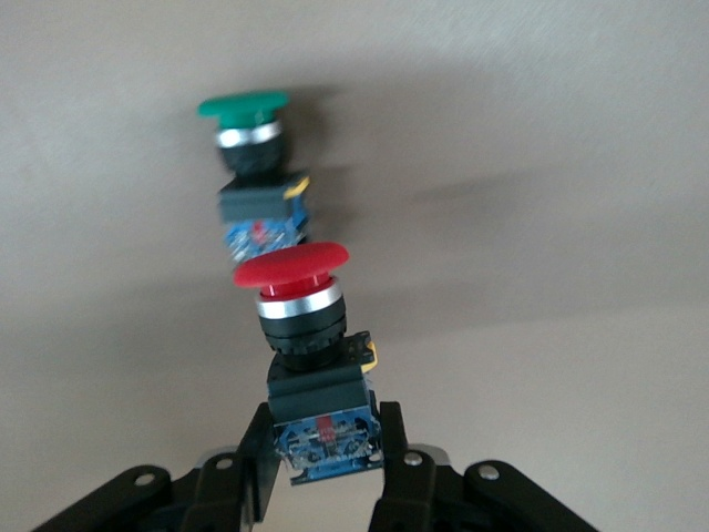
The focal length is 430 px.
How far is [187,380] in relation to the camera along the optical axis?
0.289 metres

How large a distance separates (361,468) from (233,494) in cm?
6.0

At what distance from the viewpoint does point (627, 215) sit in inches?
8.03

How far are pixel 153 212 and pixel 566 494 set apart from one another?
0.318 meters

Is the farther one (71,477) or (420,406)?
(71,477)

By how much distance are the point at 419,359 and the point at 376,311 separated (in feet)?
0.133

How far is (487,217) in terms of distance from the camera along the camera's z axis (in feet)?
0.702

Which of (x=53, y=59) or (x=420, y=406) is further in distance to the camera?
(x=420, y=406)

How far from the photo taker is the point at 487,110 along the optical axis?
19.3 centimetres

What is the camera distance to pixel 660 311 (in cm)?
22.2

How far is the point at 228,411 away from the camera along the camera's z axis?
0.971 ft

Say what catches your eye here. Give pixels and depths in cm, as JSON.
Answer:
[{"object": "red button", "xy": [301, 334], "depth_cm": 14.3}]

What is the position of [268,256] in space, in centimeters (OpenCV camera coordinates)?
(-3.1, -0.4, 15.2)

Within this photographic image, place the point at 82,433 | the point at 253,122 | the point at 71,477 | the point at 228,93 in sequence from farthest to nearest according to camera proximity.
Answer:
the point at 71,477
the point at 82,433
the point at 228,93
the point at 253,122

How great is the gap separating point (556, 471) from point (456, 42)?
26.4cm

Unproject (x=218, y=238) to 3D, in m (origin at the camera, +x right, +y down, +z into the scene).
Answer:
(-0.078, -0.016, 0.240)

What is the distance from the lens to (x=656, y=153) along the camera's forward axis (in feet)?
0.626

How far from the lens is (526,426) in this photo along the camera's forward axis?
0.871ft
